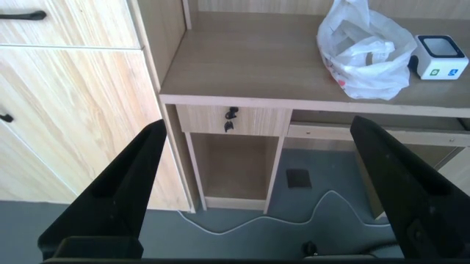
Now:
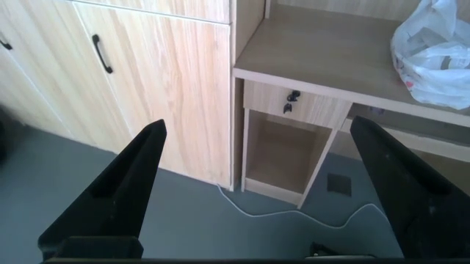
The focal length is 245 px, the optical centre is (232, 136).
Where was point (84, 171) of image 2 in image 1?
[12, 233]
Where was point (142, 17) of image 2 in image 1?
[31, 53]
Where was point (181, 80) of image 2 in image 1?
[103, 115]
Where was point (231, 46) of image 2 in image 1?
[151, 71]
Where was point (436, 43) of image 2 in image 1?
[357, 38]
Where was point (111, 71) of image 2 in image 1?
[11, 119]
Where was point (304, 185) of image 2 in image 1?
[265, 191]
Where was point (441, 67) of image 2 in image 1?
[366, 63]
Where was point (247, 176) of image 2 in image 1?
[205, 195]
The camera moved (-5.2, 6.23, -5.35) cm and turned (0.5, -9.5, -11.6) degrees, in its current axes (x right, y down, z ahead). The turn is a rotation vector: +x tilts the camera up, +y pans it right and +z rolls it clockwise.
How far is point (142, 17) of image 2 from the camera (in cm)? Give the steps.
Same point in image 1: (31, 53)
Lens distortion: small
With the camera's turn undone = (31, 53) rotated by (-0.5, 9.5, 11.6) degrees = (109, 33)
Shift in x = 109 − 142 = -33 px
Pixels from centre = 109 − 232 = -123 px
Depth = (focal length × move right − pixels from centre × move ahead) / shift = (245 × (-5.2) − (-123) × (-5.35)) / (-33) = (-1274 − 658.05) / (-33) = -1932.05 / (-33) = 58.5 cm
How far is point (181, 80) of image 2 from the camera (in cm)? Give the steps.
Same point in image 1: (103, 115)
Lens distortion: small
With the camera's turn undone = (103, 115) rotated by (-0.5, 9.5, 11.6) degrees = (157, 99)
Shift in x = 157 − 181 = -24 px
Pixels from centre = 157 − 232 = -75 px
Depth = (focal length × move right − pixels from centre × move ahead) / shift = (245 × (-5.2) − (-75) × (-5.35)) / (-24) = (-1274 − 401.25) / (-24) = -1675.25 / (-24) = 69.8 cm
